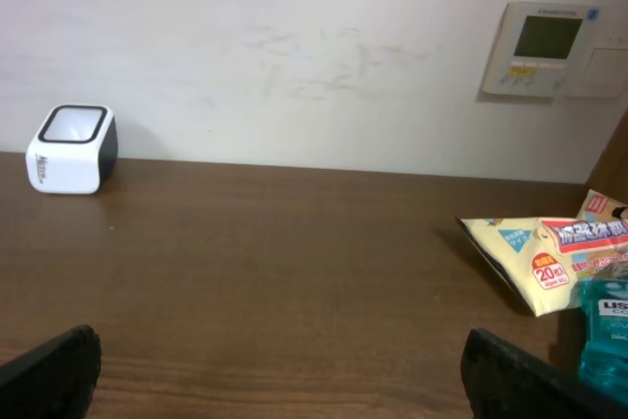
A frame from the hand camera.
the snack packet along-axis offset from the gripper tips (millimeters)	265
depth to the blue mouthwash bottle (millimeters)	312
